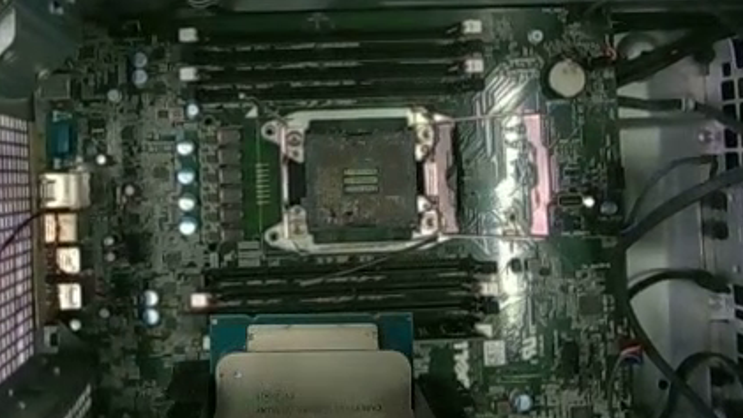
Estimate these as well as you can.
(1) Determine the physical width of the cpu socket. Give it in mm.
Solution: 92 mm
